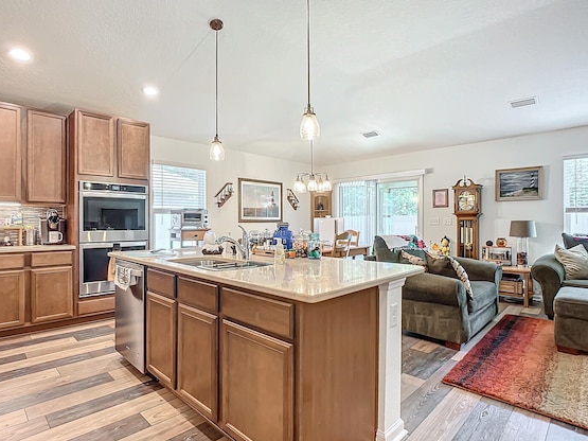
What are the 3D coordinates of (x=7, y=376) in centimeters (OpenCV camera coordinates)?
(-223, 122, 262)

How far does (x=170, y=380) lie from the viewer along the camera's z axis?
2280 mm

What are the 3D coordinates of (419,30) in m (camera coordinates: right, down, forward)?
(0.96, -1.47, 2.69)

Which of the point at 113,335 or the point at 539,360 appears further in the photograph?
the point at 113,335

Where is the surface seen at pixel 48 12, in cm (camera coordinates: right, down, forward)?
(-173, -147, 237)

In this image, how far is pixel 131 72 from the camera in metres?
3.28

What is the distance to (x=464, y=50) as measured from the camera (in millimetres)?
3001

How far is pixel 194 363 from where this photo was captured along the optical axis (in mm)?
2054

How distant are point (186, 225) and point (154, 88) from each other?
217 centimetres

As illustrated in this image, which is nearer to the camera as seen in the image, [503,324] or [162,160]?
[503,324]

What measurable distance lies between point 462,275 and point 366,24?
7.64 feet

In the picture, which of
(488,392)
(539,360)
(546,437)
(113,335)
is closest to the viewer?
(546,437)

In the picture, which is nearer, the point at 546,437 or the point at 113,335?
the point at 546,437

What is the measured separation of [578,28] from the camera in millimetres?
2678

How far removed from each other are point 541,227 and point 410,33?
3885 millimetres

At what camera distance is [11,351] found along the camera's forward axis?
3.13 meters

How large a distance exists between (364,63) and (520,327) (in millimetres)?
3183

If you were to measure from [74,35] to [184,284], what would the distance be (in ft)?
7.16

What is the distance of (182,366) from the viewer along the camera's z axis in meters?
2.16

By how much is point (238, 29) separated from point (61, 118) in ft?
8.45

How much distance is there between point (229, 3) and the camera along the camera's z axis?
2.39 m

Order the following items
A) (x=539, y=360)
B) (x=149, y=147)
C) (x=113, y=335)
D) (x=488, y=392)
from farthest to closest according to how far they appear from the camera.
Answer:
(x=149, y=147)
(x=113, y=335)
(x=539, y=360)
(x=488, y=392)

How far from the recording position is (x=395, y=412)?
196 cm
